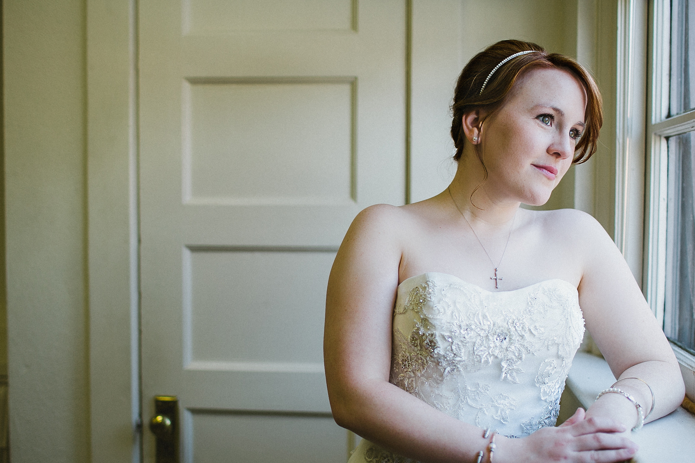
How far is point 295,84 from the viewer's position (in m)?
1.66

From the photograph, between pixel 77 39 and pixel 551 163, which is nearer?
pixel 551 163

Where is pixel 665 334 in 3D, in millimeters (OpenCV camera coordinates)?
(758, 247, 1270)

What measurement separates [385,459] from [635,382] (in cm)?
47

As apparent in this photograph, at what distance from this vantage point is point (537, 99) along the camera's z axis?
1.01 meters

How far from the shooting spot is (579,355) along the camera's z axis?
151 cm

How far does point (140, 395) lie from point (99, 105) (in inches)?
36.4

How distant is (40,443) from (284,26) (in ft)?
5.05

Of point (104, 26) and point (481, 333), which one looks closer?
point (481, 333)

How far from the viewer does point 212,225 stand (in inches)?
65.7

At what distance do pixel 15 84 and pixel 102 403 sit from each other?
41.0 inches

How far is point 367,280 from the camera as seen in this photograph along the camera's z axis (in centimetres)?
100

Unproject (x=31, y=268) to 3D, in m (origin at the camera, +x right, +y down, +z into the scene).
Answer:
(-1.01, 0.12, 1.69)

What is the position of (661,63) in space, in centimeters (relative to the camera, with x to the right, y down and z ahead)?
(76, -40, 131)

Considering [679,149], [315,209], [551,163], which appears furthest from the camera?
[315,209]

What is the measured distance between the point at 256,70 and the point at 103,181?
59 centimetres

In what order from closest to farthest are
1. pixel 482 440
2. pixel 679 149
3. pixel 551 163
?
pixel 482 440
pixel 551 163
pixel 679 149

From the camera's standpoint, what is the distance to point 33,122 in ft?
5.50

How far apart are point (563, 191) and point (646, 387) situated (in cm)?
78

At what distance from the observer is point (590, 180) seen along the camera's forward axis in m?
1.51

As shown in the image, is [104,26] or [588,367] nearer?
[588,367]

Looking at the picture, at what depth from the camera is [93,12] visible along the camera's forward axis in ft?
5.42

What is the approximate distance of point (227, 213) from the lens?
1.66 metres
